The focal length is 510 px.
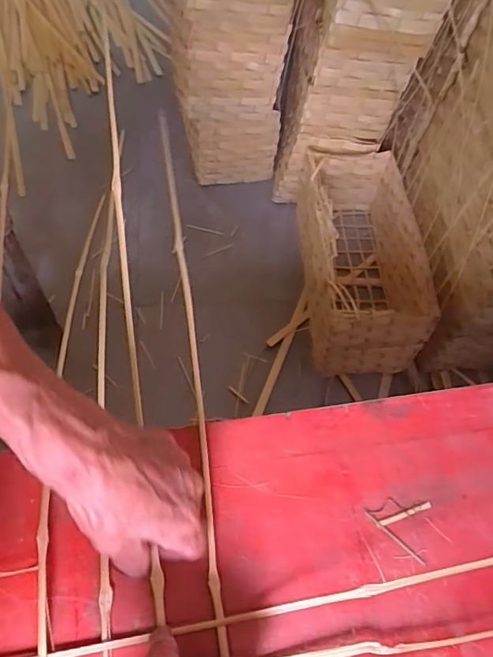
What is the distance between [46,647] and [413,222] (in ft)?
2.971

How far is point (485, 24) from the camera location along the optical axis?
2.619 ft

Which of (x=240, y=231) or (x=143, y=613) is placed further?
(x=240, y=231)

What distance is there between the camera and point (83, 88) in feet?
4.348

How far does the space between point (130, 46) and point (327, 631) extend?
1.481m

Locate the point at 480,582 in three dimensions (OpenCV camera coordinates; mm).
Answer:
(178, 194, 387)

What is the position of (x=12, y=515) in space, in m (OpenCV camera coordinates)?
(-0.184, 0.147, 0.398)

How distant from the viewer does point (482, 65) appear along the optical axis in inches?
30.31

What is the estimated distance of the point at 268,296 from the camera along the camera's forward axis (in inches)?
42.55

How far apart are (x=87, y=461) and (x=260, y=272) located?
0.858 metres

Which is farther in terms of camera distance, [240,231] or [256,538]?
[240,231]

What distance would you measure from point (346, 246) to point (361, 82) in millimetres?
362

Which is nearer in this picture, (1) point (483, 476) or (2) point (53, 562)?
(2) point (53, 562)

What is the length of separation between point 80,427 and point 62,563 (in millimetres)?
160

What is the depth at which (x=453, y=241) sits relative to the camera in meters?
0.848

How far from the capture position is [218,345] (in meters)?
1.038

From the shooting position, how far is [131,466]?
305 mm

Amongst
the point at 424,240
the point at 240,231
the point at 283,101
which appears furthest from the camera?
the point at 240,231

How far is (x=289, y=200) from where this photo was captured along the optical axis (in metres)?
1.181

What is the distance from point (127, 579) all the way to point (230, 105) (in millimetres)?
888

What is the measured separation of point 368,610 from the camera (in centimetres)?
37.8

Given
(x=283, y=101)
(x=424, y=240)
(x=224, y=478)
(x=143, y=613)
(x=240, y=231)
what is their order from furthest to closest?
(x=240, y=231) > (x=283, y=101) > (x=424, y=240) > (x=224, y=478) > (x=143, y=613)

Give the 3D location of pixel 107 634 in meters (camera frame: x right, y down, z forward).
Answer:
(-0.100, 0.219, 0.364)
